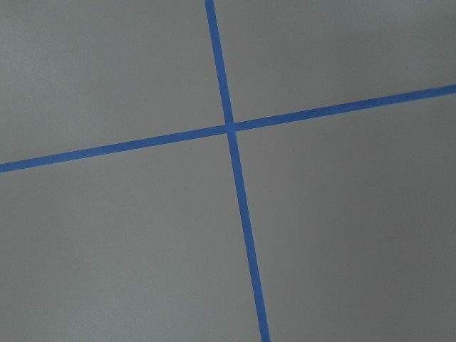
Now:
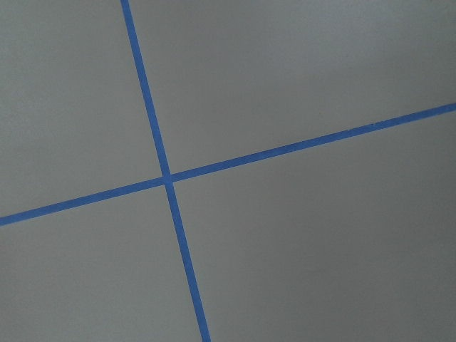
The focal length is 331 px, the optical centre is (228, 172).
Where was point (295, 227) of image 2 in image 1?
[364, 191]
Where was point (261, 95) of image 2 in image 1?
[340, 41]
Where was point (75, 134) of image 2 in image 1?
[137, 72]
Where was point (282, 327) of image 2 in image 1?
[339, 293]
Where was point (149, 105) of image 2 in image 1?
[216, 46]
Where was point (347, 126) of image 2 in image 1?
[435, 83]
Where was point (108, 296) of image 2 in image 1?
[162, 242]
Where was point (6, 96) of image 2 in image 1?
[68, 28]
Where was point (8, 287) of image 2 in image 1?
[64, 224]
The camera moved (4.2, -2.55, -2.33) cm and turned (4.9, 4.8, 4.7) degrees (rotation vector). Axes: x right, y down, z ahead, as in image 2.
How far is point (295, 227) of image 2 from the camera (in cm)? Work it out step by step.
Same point in image 1: (364, 191)
Lens distortion: small
With the camera's turn undone = (364, 191) rotated by (-4.9, -4.8, -4.7) degrees = (336, 209)
Shift in x = 336 - 295 = 41 px
Pixels from centre = 336 - 228 = 108 px
Depth = (focal length * move right - pixels from centre * move ahead) / shift = (331 * 4.2 - 108 * (-2.33)) / 41 = (1390.2 - (-251.64)) / 41 = 1641.84 / 41 = 40.0 cm
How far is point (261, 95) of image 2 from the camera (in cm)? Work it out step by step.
Same point in image 1: (340, 41)
Lens distortion: small
With the camera's turn undone = (340, 41) rotated by (-4.9, -4.8, -4.7) degrees = (298, 68)
Shift in x = 298 - 261 = 37 px
Pixels from centre = 298 - 228 = 70 px
Depth = (focal length * move right - pixels from centre * move ahead) / shift = (331 * 4.2 - 70 * (-2.33)) / 37 = (1390.2 - (-163.1)) / 37 = 1553.3 / 37 = 42.0 cm
